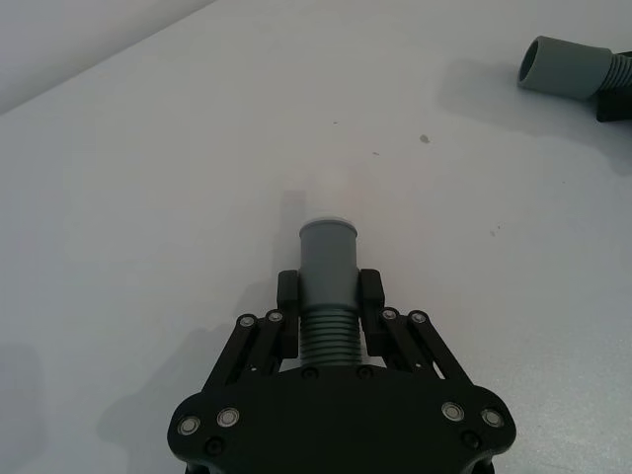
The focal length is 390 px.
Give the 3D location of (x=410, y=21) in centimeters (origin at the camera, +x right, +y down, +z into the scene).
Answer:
(5.7, -12.9, 22.9)

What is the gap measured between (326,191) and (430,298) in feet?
0.201

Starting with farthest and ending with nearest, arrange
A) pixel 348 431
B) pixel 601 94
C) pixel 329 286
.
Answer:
pixel 601 94 → pixel 329 286 → pixel 348 431

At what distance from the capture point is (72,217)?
14.3 centimetres

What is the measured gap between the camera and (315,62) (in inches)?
7.90

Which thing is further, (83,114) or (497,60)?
(497,60)

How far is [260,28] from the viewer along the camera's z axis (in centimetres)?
20.6

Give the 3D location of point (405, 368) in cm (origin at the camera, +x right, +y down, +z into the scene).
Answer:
(2.7, 3.9, 11.7)

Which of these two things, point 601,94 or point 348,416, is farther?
point 601,94

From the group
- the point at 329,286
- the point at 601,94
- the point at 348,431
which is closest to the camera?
the point at 348,431

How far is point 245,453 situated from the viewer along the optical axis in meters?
0.079

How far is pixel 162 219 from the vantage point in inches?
5.85

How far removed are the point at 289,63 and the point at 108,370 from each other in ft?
0.525

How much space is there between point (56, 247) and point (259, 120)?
9.7cm

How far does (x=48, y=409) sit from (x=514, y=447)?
0.152 meters

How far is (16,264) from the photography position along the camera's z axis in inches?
5.20

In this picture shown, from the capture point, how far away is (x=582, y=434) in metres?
0.140

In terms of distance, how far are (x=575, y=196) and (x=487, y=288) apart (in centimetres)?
7.8

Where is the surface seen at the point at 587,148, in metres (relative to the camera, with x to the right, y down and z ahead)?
(0.147, -0.049, 0.208)

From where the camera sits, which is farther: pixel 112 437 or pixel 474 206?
pixel 474 206

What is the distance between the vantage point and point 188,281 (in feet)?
0.459

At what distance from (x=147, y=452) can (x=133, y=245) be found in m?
0.069

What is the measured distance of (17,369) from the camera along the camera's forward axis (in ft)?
0.388
